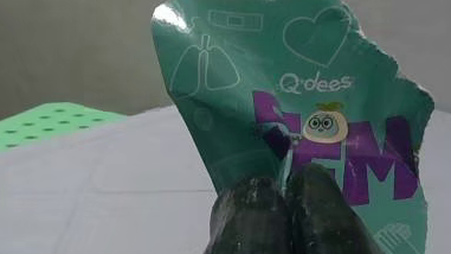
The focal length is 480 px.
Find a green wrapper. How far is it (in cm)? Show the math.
Pixel: (314, 139)
Edges: (151, 27), (418, 168)
Apparent size = √((418 − 151)² + (168 − 27)²) = 302 px
Physical size ≈ 7.8 cm
Depth = focal length × physical size ÷ apparent size = 480 × 7.8 ÷ 302 = 12.4 cm
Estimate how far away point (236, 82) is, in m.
0.118
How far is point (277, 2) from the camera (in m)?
0.127
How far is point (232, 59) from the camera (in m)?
0.120
